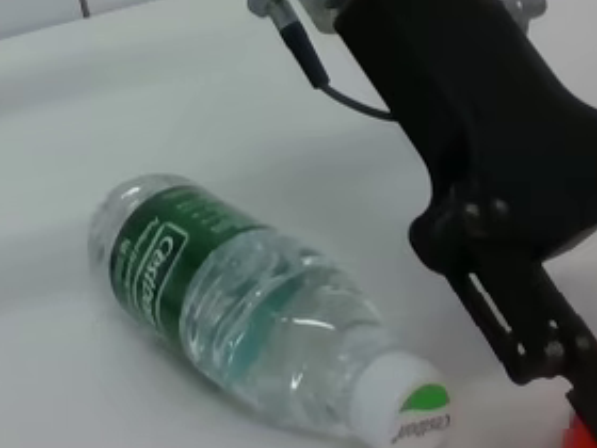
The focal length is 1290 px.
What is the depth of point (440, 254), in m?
0.38
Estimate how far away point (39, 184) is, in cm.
69.2
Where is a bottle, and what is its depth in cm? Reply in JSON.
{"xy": [271, 323], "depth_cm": 44.5}
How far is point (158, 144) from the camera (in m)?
0.71
